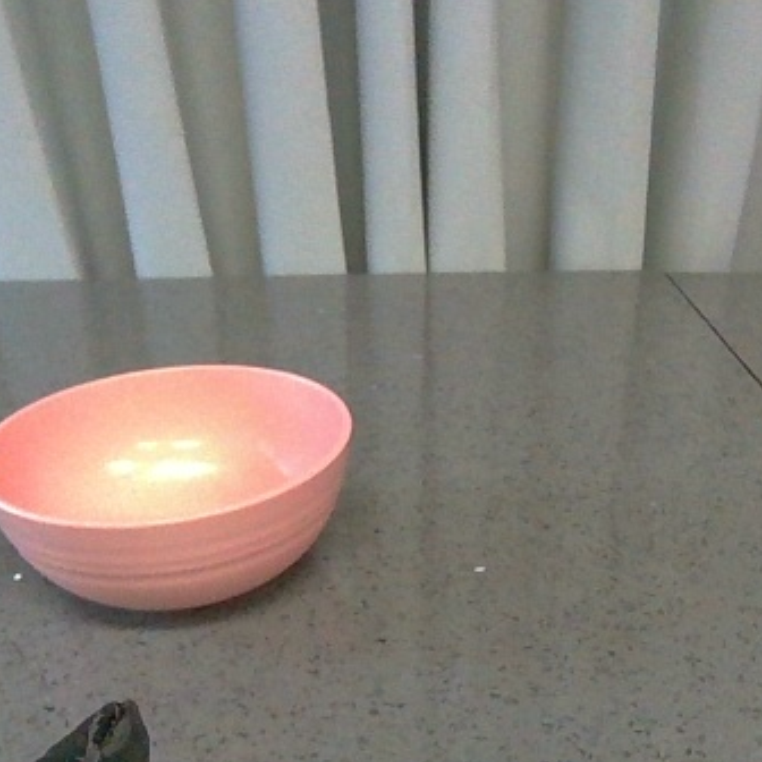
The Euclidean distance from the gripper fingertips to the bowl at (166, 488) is 0.31 m.
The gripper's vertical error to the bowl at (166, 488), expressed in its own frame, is 0.11 m down.
